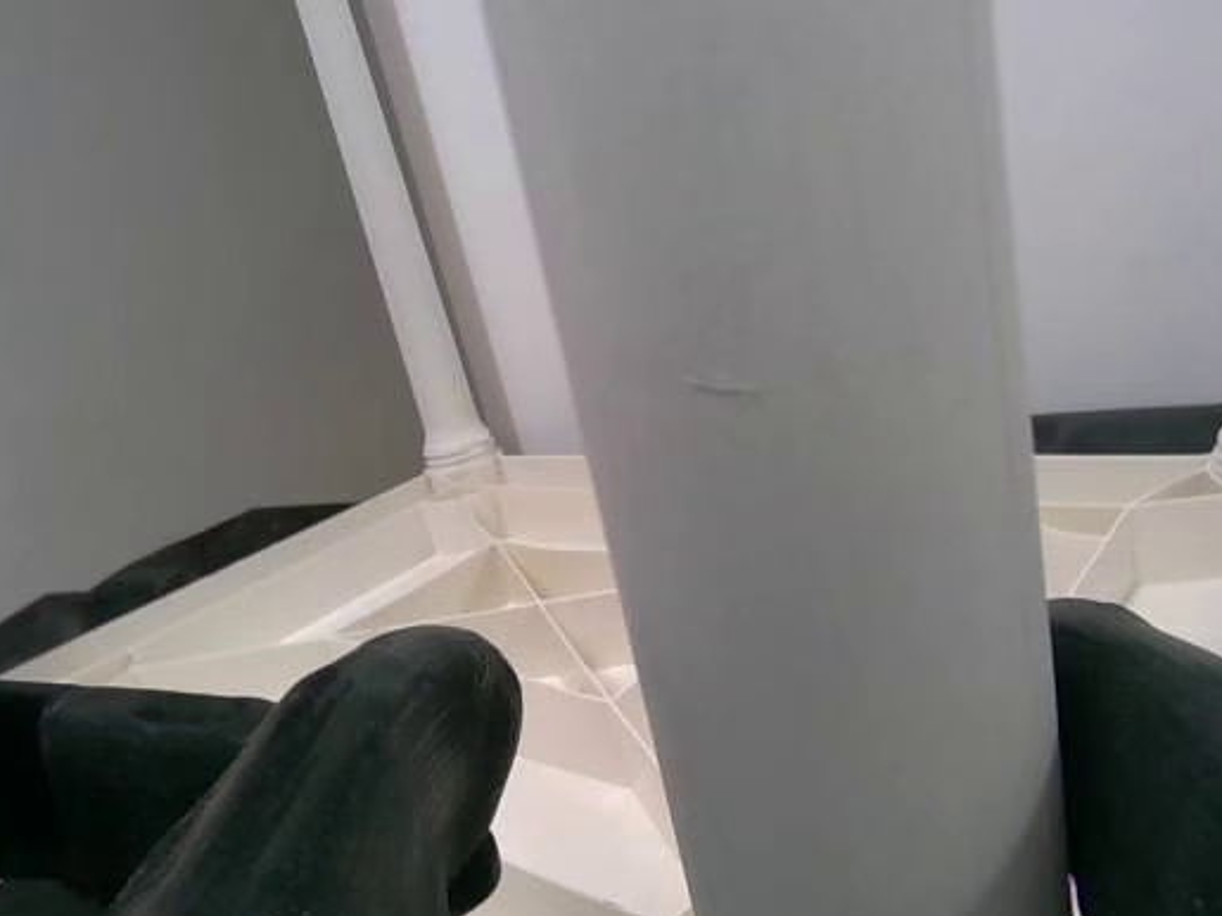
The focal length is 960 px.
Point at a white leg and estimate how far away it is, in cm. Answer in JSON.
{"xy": [767, 176], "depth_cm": 6.2}
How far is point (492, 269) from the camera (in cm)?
70.1
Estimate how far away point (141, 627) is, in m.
0.51
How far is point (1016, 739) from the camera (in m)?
0.07
